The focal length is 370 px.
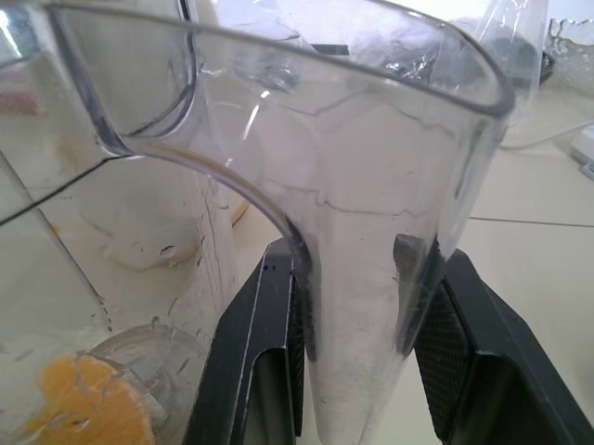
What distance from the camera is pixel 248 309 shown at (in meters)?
0.065

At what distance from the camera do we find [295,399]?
66 millimetres

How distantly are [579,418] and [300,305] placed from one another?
0.048 metres

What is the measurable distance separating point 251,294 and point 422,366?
39 mm

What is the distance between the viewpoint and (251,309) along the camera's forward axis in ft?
0.213

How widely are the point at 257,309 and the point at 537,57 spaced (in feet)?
1.515

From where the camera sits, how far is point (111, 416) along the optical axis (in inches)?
4.12

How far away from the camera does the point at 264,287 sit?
6.9 cm

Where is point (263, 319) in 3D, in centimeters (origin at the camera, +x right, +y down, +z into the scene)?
(-0.5, 1.7, 6.3)

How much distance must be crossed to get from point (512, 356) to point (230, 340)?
46 mm

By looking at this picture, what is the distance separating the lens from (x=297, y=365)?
0.065m

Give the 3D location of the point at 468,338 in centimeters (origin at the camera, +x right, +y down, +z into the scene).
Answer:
(2.9, 1.9, 6.0)

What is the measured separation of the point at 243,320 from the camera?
6.3 cm

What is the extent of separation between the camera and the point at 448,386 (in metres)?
0.064

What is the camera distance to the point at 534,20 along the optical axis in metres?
0.369

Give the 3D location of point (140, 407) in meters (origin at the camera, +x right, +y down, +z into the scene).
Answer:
(-0.046, 0.057, 0.110)

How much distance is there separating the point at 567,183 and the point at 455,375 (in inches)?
13.49
